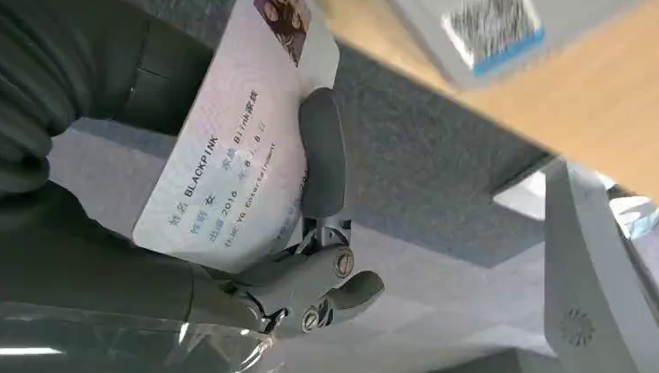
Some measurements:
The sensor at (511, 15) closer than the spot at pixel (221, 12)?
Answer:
yes
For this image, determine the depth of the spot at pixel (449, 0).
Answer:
about 10.6 centimeters
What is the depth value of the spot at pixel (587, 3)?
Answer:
about 10.7 centimeters
